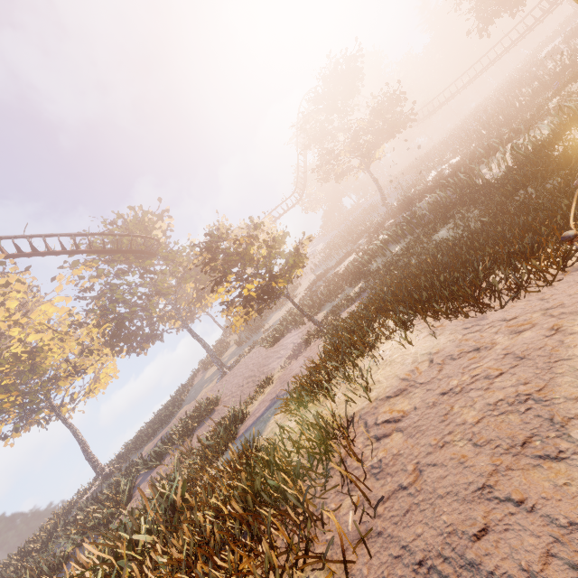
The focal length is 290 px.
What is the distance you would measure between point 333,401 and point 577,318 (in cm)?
321

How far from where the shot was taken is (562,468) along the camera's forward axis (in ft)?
5.80

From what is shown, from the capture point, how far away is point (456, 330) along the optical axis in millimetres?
4469

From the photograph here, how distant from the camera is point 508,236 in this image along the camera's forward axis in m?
6.54

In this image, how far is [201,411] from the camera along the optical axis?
16.8 metres

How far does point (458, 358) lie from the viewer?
12.2 ft

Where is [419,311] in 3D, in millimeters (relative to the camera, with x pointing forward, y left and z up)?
(4977, -2247, -381)

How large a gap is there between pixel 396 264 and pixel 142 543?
11.2m

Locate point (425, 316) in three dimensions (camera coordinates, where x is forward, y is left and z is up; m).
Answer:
(5.41, -2.56, -0.52)

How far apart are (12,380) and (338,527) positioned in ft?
119

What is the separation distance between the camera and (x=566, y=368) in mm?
2379

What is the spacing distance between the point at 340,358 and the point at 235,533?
11.4 ft

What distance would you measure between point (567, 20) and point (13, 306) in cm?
8166

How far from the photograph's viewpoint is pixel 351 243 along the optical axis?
113 feet

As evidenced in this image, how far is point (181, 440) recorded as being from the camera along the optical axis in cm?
1595

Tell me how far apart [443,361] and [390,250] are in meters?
13.3

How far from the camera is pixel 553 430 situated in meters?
1.99

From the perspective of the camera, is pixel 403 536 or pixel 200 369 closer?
pixel 403 536

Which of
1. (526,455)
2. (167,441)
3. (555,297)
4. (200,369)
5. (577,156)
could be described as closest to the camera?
(526,455)

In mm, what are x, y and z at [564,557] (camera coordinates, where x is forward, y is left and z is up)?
(1426, -1361, -1326)

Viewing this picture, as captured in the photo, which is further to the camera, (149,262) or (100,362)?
(100,362)

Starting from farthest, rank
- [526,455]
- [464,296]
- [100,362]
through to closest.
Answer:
[100,362]
[464,296]
[526,455]

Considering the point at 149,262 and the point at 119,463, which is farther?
the point at 119,463
